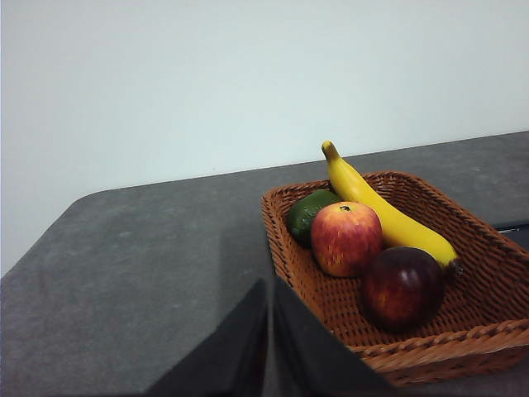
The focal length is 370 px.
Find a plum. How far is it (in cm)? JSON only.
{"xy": [402, 288], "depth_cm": 27.9}
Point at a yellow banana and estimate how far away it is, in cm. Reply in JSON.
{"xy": [384, 211], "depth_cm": 40.1}
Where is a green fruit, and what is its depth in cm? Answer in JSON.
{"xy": [307, 212], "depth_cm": 41.3}
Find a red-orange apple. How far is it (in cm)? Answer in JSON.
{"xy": [346, 236], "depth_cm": 34.4}
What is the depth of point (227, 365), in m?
0.07
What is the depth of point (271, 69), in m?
0.68
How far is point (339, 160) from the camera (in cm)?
44.4
